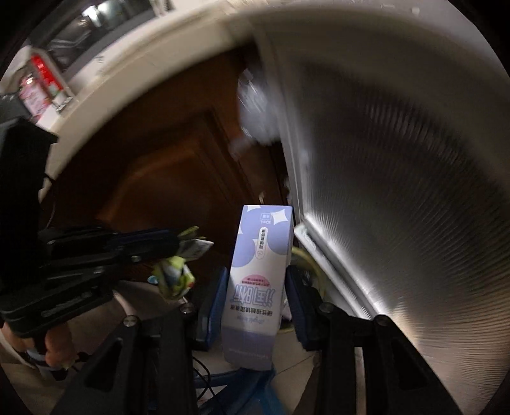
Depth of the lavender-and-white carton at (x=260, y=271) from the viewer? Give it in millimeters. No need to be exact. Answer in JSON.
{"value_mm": 105}
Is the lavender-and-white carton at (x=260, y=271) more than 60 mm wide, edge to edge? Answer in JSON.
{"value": false}
